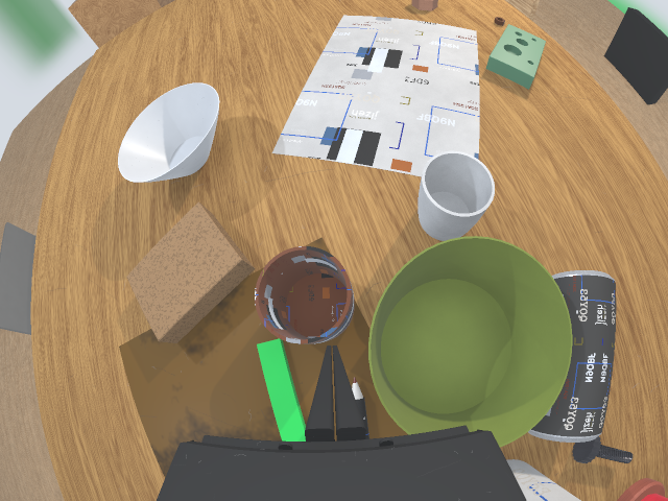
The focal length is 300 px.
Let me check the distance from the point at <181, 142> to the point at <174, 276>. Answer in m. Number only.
0.186
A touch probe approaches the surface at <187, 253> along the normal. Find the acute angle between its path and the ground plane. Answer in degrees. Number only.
90
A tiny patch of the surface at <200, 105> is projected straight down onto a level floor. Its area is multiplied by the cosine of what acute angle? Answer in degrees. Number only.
55
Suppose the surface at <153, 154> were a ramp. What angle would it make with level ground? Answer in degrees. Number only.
54
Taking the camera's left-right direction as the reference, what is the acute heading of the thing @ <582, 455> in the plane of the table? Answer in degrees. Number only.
27
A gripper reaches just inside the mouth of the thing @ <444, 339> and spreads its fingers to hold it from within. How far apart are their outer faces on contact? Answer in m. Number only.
0.122
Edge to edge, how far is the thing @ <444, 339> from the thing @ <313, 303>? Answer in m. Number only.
0.018
